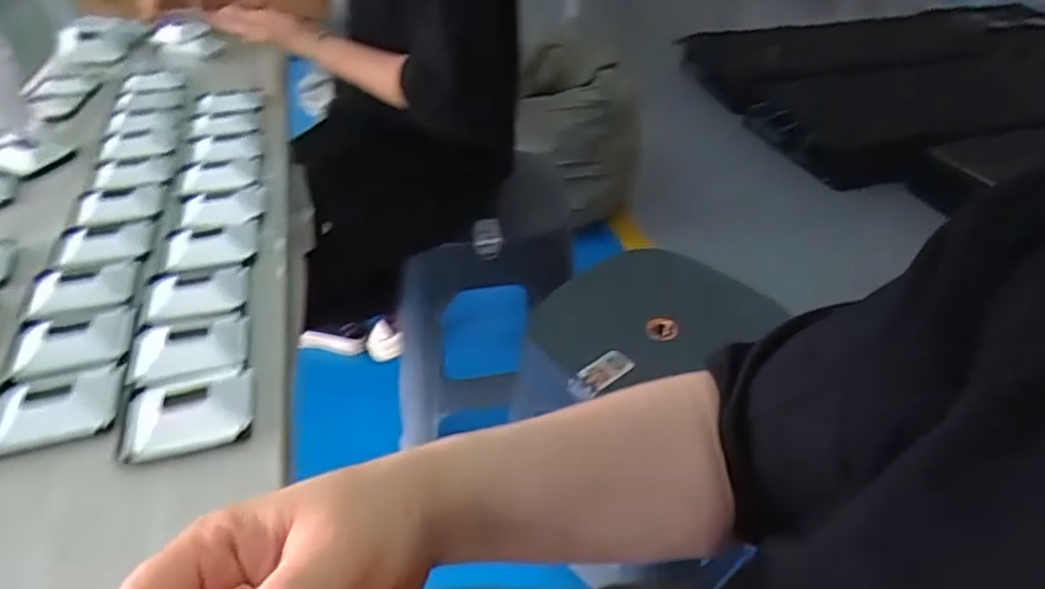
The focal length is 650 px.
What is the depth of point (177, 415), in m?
0.42
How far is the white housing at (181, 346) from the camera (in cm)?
48.1
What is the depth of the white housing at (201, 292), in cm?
53.5
